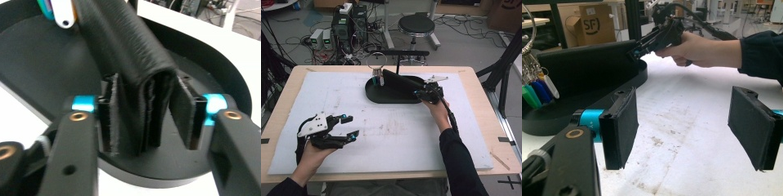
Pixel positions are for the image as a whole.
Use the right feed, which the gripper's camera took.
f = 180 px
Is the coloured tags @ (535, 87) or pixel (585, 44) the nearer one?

coloured tags @ (535, 87)

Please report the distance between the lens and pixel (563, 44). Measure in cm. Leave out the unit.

37.8

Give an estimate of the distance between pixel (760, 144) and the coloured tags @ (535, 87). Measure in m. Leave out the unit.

0.350

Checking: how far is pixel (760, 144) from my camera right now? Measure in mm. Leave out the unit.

74

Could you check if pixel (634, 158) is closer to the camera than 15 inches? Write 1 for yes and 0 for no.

1

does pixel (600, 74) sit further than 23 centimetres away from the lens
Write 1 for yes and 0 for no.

1

